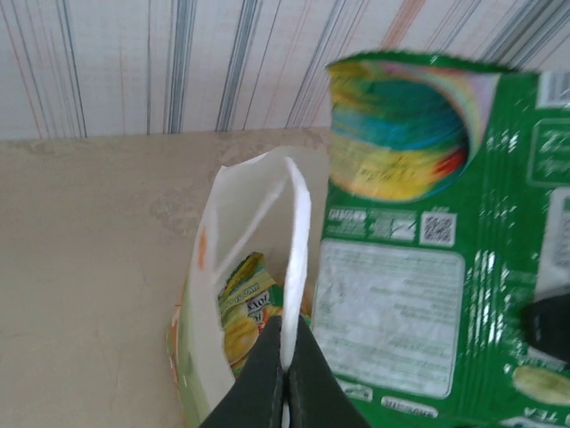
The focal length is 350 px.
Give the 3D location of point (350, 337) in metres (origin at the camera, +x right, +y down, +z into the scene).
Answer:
(0.029, 0.054, 0.148)

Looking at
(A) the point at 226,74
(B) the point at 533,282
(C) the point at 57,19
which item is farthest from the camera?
(A) the point at 226,74

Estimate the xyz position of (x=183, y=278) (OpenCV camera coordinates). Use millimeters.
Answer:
(-122, 83, 429)

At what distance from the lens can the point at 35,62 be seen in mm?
400

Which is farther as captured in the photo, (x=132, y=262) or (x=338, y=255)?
(x=132, y=262)

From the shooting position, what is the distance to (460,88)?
12.0 centimetres

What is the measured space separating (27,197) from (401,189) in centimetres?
46.4

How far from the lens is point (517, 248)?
119 millimetres

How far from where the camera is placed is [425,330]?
0.134m

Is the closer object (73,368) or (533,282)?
(533,282)

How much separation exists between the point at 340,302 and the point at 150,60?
1.415 feet

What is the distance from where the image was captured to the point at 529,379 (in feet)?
0.395

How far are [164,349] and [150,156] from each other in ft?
0.934

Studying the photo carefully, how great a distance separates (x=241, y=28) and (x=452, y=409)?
47.8cm

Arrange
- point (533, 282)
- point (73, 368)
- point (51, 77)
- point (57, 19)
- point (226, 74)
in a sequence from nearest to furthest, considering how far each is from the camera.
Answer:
point (533, 282)
point (73, 368)
point (57, 19)
point (51, 77)
point (226, 74)

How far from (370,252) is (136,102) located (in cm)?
46.2

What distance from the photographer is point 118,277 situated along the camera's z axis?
40.5 centimetres

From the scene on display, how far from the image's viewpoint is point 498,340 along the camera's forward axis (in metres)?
0.124

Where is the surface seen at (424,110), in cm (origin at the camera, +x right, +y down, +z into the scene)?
(5.3, -3.8, 12.8)

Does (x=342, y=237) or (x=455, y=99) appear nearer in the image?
(x=455, y=99)

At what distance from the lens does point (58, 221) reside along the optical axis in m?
0.421

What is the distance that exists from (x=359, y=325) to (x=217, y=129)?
510mm

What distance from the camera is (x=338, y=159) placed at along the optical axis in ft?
0.498
